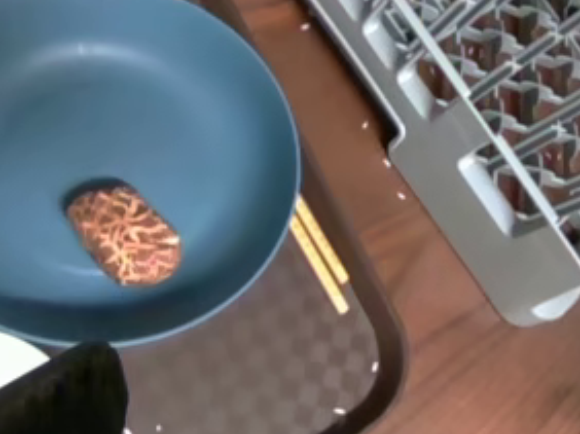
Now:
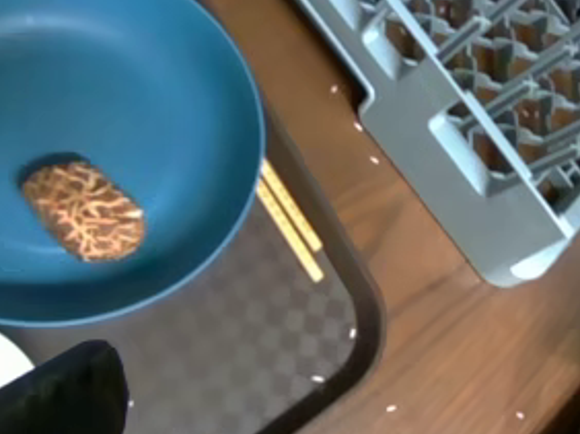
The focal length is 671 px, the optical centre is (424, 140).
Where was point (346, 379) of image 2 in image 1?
[367, 412]
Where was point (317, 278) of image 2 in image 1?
[343, 311]
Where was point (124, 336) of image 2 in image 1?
[155, 360]
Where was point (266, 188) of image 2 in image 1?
[297, 220]
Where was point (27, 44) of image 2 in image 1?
[78, 71]
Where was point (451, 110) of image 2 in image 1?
[480, 150]
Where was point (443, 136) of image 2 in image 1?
[471, 176]
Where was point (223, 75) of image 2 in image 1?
[262, 108]
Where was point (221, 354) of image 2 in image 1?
[247, 382]
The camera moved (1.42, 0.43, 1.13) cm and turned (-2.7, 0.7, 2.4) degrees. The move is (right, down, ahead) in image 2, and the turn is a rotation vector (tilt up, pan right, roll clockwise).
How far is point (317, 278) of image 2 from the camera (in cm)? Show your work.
Match in image 1: (343, 311)
Lens distortion: small
Corrected for the turn = (343, 311) rotated by (2.7, -0.7, -2.4) degrees = (342, 281)
Shift in x = 342 - 317 = 25 px
Pixels from centre = 342 - 424 = -82 px
Depth = (focal length * move right - pixels from centre * move ahead) / shift = (671 * 1.42 - (-82) * 1.13) / 25 = (952.82 - (-92.66)) / 25 = 1045.48 / 25 = 41.8 cm
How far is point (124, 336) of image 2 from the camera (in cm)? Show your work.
Match in image 1: (155, 360)
Lens distortion: small
Corrected for the turn = (155, 360) rotated by (2.7, -0.7, -2.4) degrees = (158, 338)
Shift in x = 158 - 124 = 34 px
Pixels from centre = 158 - 424 = -266 px
Depth = (focal length * move right - pixels from centre * move ahead) / shift = (671 * 1.42 - (-266) * 1.13) / 34 = (952.82 - (-300.58)) / 34 = 1253.4 / 34 = 36.9 cm
